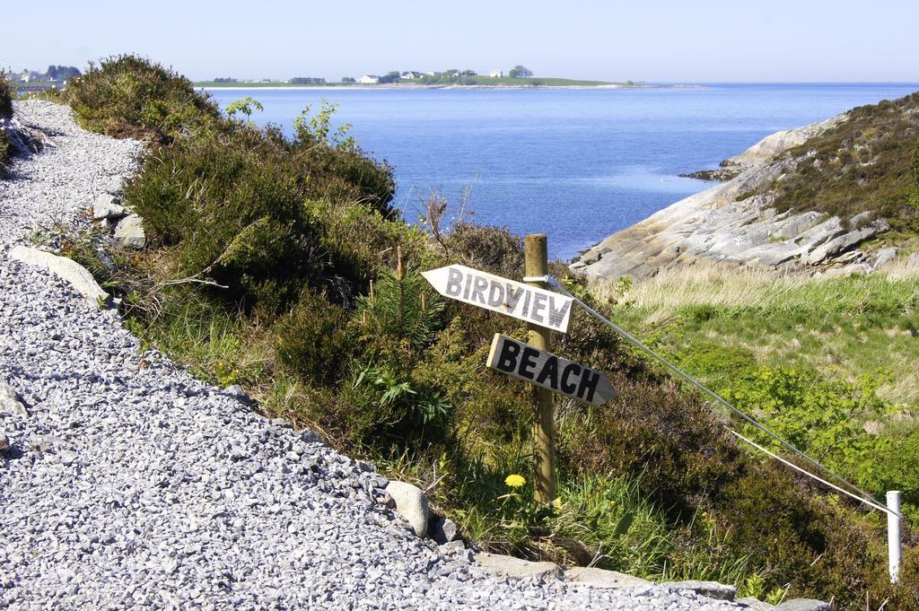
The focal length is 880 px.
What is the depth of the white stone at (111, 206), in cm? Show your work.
Edge pixels: (92, 208), (125, 208)
Real size ≈ 29.5 cm
Size in the image = 125 − 92 = 33 px
Distance = focal length × real size ÷ size in the image = 880 × 29.5 ÷ 33 = 786.7 cm
